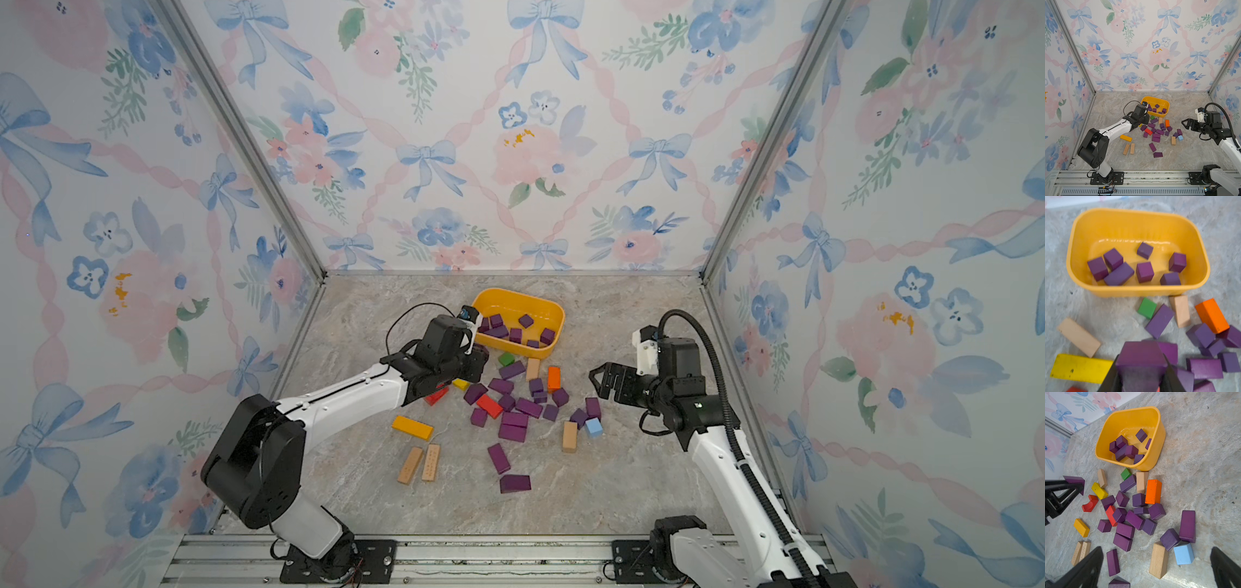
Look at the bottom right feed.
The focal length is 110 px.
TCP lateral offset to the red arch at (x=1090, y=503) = left by 27.9 cm
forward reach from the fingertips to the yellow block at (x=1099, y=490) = 32.6 cm
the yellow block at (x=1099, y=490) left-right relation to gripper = left
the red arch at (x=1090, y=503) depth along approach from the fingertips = 31.2 cm
